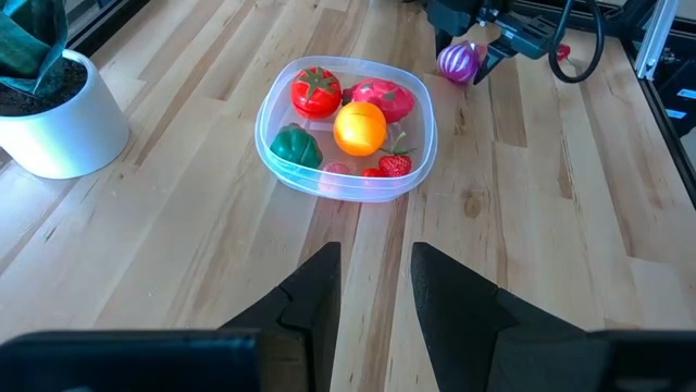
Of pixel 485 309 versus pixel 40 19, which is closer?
pixel 485 309

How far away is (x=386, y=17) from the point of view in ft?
1.730

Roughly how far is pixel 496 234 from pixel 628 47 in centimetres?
47.0

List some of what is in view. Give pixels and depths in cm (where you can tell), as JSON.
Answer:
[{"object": "tomato", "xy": [315, 93], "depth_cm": 35.2}, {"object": "strawberry", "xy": [394, 163], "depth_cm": 32.6}, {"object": "green pepper", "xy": [296, 146], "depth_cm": 31.6}, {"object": "orange fruit", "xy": [361, 129], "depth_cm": 33.0}, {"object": "clear tupperware", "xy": [427, 142]}]

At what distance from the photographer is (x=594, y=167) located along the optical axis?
0.391 meters

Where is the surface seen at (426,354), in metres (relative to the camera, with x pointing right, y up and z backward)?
(0.058, -0.118, -0.266)

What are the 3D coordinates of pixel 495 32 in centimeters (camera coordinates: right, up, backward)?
(22.5, 26.0, -54.4)

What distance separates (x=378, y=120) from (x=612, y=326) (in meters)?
0.268

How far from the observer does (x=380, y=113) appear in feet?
1.128

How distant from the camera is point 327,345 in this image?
0.077 m

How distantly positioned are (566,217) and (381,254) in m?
0.194

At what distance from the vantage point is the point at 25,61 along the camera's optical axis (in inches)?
9.55

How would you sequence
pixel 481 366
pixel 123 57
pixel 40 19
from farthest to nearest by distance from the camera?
1. pixel 123 57
2. pixel 40 19
3. pixel 481 366

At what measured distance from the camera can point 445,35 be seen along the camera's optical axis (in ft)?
1.451

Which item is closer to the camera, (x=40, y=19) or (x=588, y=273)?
(x=40, y=19)

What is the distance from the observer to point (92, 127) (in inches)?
11.77

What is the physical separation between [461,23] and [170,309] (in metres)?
0.414

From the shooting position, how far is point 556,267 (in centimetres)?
31.5
